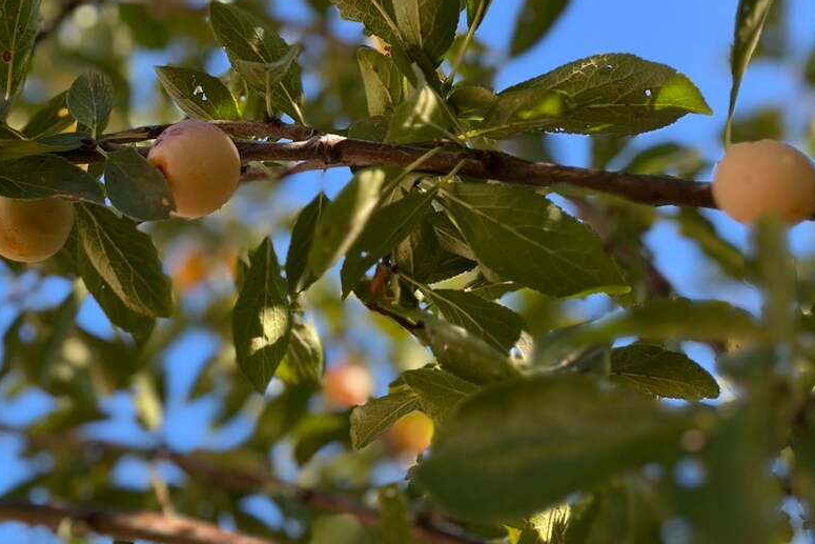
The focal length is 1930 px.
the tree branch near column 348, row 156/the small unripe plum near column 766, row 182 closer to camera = small unripe plum
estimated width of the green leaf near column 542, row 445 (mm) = 21
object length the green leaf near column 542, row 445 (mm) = 47
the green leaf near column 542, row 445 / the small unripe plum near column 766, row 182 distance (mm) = 86
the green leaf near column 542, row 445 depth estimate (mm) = 330
